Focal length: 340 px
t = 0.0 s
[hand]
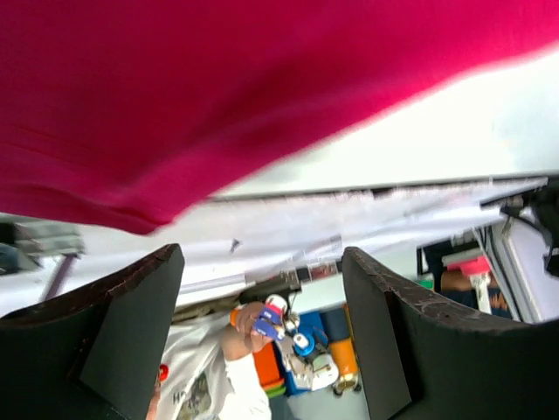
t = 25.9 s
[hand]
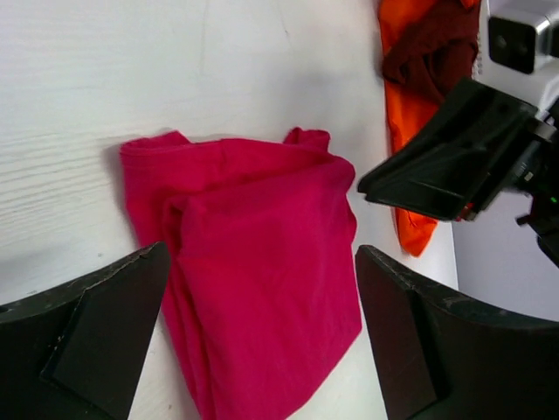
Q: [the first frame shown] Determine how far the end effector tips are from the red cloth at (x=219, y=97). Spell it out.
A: Seventy-nine millimetres
